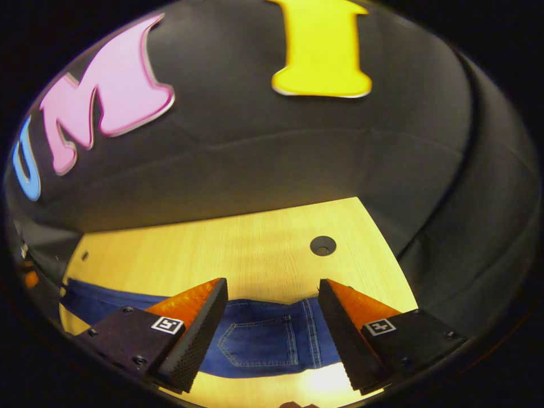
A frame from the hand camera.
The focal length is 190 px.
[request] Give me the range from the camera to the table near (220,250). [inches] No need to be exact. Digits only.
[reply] 16
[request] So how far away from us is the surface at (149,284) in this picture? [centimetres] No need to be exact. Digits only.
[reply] 34
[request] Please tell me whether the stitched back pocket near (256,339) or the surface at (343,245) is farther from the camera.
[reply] surface at (343,245)
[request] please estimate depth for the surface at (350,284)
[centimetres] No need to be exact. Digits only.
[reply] 29
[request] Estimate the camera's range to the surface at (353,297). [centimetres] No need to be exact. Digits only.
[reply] 10
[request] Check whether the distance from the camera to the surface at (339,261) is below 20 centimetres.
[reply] nope
